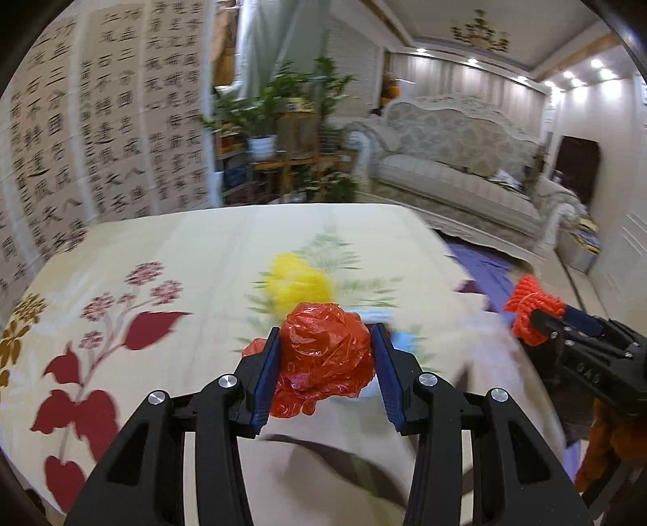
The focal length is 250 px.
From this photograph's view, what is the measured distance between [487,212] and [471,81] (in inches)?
189.83

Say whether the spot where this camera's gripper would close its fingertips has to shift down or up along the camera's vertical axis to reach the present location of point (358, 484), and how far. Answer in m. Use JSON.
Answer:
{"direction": "down", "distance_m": 0.108}

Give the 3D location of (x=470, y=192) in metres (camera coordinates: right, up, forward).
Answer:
(0.930, 0.518, 1.356)

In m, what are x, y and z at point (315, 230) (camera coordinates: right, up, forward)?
(-0.018, 0.064, 0.378)

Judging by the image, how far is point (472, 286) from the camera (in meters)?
0.289

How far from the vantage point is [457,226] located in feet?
5.020

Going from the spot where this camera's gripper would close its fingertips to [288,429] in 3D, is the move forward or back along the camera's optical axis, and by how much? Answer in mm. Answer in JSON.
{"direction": "forward", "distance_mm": 22}

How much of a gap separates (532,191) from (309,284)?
6.806 feet

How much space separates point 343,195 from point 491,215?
1.016 meters

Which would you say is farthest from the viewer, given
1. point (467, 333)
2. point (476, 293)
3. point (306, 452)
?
point (476, 293)

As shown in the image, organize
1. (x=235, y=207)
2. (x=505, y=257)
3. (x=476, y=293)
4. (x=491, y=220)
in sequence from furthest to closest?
(x=505, y=257) → (x=491, y=220) → (x=235, y=207) → (x=476, y=293)

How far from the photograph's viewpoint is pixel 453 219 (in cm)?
152.2

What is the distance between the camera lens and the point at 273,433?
0.149m

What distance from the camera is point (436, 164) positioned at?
59.13 inches

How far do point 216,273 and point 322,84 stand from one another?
54.22 inches

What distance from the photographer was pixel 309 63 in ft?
3.458

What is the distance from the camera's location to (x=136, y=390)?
0.151 m

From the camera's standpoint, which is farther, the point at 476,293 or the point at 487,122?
the point at 487,122

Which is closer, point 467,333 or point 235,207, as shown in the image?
point 467,333

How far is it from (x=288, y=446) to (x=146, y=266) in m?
0.297

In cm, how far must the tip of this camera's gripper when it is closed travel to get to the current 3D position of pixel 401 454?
11.2

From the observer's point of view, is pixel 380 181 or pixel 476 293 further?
pixel 380 181

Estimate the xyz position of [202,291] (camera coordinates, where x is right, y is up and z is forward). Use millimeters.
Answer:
(-141, -22, 257)

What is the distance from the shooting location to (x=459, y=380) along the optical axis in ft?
0.611

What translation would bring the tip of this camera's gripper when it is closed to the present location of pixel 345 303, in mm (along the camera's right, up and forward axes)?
(19, 2, 130)

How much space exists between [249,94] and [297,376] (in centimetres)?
153.5

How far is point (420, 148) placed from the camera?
6.148 ft
